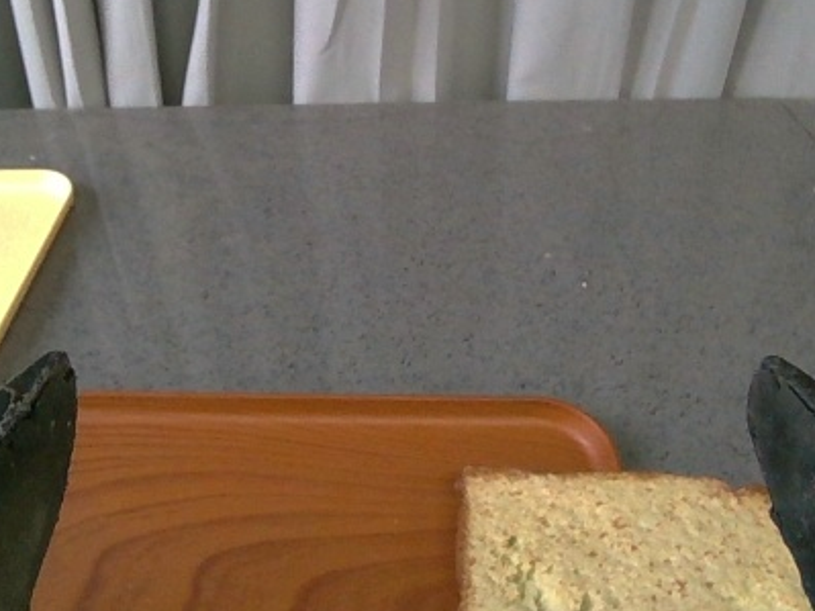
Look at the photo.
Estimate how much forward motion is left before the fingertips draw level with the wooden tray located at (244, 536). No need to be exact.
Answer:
0.16 m.
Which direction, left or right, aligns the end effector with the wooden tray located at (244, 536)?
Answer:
Left.
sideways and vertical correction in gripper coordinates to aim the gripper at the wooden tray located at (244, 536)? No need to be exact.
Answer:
Left: 0.05 m, down: 0.24 m.
